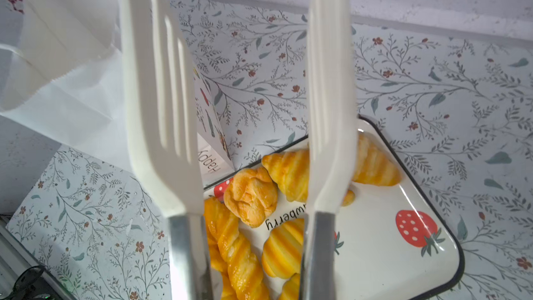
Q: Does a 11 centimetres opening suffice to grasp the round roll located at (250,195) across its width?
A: yep
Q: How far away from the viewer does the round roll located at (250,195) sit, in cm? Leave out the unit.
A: 33.6
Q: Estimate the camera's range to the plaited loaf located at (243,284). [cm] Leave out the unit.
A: 30.1
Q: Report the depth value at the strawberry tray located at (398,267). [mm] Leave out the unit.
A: 297
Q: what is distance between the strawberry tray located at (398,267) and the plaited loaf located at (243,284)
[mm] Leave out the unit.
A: 219
